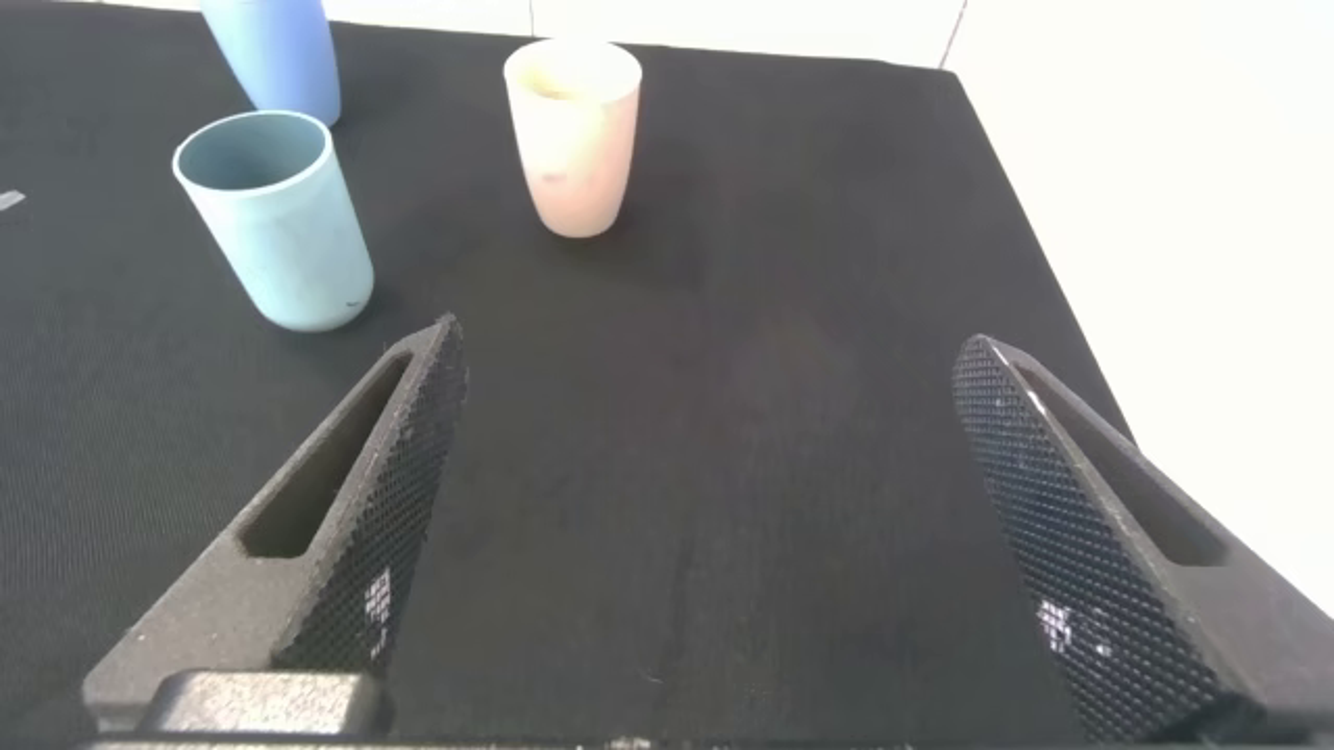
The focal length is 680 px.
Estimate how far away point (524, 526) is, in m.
0.315
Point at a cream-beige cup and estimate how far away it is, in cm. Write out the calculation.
Position in the image: (572, 136)
Edges: (515, 137), (634, 137)
Apparent size = 634 - 515 = 119 px
Actual size ≈ 7.0 cm
Distance from the camera = focal length × actual size / apparent size = 680 × 7.0 / 119 = 40.0 cm
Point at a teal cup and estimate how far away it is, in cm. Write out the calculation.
Position in the image: (276, 219)
Edges: (224, 256), (344, 181)
Apparent size = √((344 - 224)² + (256 - 181)²) = 142 px
Actual size ≈ 7.1 cm
Distance from the camera = focal length × actual size / apparent size = 680 × 7.1 / 142 = 34.0 cm
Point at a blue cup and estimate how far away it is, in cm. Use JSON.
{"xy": [274, 51], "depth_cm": 45.1}
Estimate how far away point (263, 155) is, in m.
0.358
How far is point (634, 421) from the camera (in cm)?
35.7
